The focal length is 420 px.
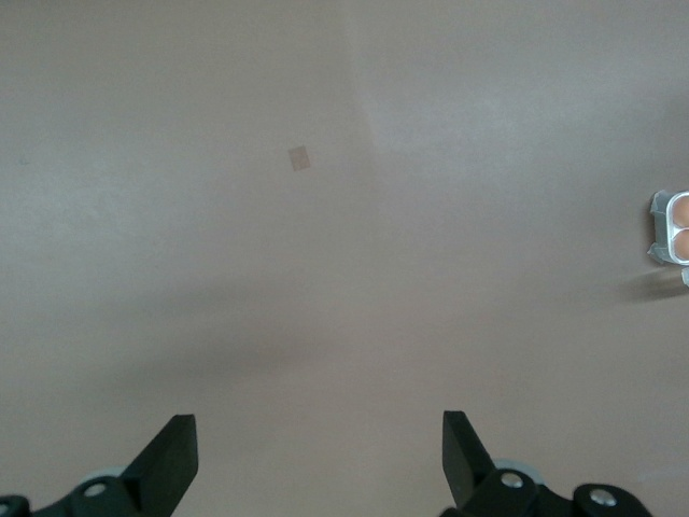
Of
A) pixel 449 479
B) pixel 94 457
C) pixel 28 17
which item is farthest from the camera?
pixel 94 457

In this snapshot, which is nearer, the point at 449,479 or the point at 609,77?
the point at 449,479

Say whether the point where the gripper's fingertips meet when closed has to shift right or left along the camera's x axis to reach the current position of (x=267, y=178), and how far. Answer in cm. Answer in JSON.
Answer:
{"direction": "left", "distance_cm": 9.8}

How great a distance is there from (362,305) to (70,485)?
51.8cm

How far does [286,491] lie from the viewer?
24.89 inches

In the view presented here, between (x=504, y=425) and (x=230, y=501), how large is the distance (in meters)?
0.431

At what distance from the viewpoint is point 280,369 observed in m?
0.604

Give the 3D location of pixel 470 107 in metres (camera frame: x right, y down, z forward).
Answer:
(0.165, -0.208, 0.555)

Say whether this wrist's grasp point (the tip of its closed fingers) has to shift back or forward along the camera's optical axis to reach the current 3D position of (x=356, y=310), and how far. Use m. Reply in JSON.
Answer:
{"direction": "forward", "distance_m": 0.428}

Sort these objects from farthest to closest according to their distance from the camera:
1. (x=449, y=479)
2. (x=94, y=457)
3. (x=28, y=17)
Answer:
(x=94, y=457), (x=28, y=17), (x=449, y=479)

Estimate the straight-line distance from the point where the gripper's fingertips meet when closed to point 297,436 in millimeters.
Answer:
500

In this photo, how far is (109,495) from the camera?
0.102 meters

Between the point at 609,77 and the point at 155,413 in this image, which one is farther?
the point at 155,413

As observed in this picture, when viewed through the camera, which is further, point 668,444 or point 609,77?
point 668,444

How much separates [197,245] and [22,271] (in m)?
0.250

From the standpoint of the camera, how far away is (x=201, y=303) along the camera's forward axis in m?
0.588

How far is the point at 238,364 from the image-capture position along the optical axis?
60.2 cm

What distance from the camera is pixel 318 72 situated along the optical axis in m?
0.546

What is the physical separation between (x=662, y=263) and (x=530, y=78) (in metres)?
0.324

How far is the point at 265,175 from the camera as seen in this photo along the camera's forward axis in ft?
1.850

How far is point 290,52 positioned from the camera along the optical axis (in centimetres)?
54.2

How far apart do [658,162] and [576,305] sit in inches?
8.84

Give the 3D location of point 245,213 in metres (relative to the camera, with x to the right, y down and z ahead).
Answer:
(-0.139, -0.068, 0.571)

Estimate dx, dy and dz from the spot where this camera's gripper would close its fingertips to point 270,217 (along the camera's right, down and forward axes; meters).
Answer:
(-0.095, -0.125, 0.408)

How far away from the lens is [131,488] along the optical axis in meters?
0.114

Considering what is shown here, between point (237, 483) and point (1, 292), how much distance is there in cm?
43.5

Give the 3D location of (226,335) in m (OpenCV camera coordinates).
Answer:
(-0.173, 0.103, 0.595)
